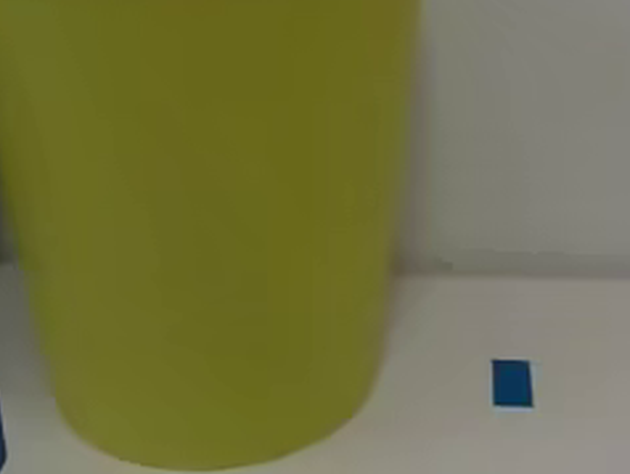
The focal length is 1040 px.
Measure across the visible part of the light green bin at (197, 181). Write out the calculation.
True span ≈ 16.6 cm
Edge pixels: (2, 189), (407, 144)
Span in the image = √((407 − 2)² + (189 − 144)²) = 407 px
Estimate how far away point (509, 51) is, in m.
0.542
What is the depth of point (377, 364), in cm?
49.2
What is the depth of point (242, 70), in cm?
35.5
